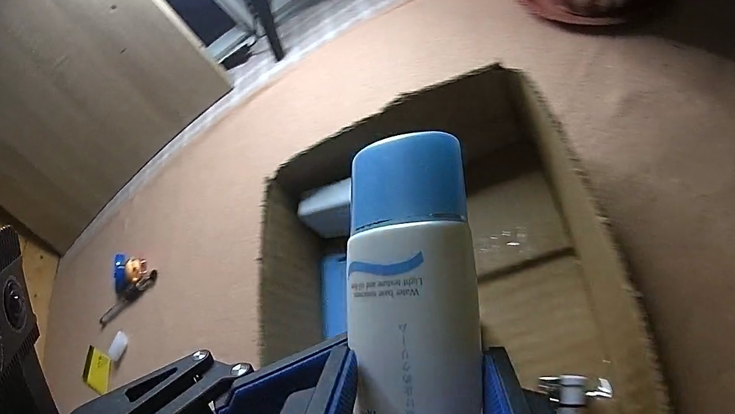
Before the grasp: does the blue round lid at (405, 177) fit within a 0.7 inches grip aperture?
No.
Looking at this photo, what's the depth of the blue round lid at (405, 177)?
About 4.5 inches.
